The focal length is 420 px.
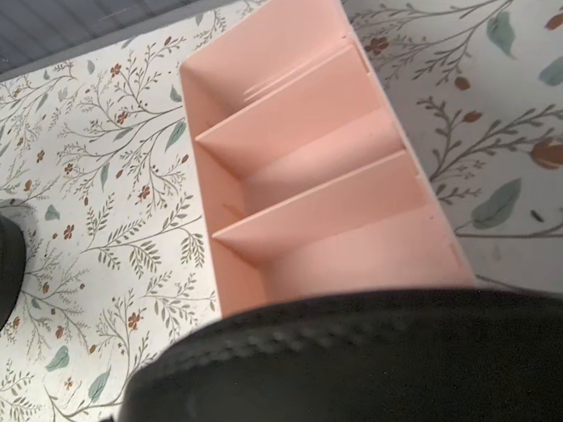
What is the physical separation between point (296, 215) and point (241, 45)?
0.136m

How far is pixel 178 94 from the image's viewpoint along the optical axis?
41.4 centimetres

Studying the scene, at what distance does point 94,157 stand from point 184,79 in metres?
0.188

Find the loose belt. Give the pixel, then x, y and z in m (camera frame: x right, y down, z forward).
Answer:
(13, 262), at (-0.300, 0.055, 0.412)

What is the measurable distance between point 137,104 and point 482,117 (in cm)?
31.4

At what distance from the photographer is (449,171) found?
0.932 ft

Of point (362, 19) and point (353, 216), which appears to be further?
point (362, 19)

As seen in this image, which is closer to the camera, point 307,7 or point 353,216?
point 353,216

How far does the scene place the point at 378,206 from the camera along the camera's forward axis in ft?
0.898

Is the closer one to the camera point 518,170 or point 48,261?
point 518,170

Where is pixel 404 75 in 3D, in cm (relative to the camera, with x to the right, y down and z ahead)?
(7.7, -8.6, 31.8)

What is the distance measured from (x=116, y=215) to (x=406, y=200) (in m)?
0.262

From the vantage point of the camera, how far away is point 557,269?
9.80 inches

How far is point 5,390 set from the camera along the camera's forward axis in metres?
0.373

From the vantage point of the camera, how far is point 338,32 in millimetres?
330

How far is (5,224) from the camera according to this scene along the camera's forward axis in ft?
1.400

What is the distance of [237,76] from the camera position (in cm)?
33.7

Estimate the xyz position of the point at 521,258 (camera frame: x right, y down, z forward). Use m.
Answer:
(0.115, 0.022, 0.256)
